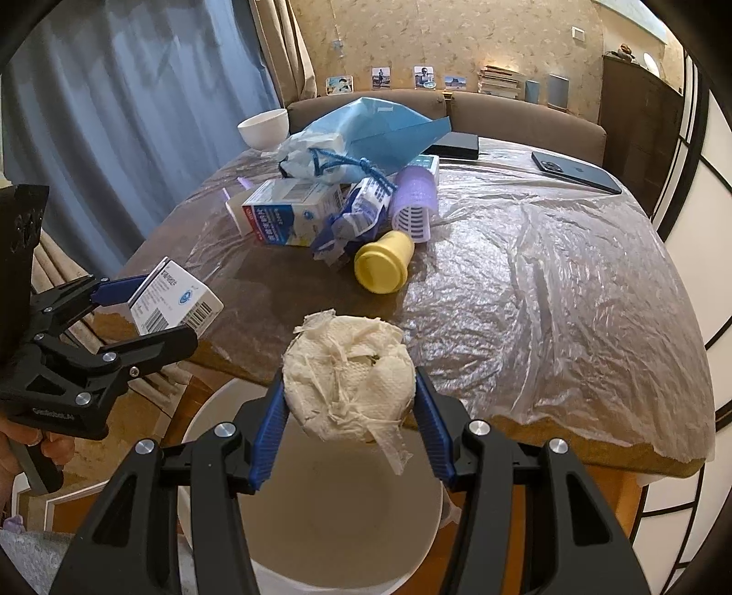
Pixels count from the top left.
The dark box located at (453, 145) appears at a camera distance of 30.6cm.
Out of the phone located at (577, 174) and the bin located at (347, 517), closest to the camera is the bin.
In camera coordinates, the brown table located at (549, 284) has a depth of 17.6cm.
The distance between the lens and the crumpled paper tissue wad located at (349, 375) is 10.5cm.
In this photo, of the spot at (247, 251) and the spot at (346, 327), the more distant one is the spot at (247, 251).
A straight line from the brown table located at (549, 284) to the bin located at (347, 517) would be 20.7cm long.
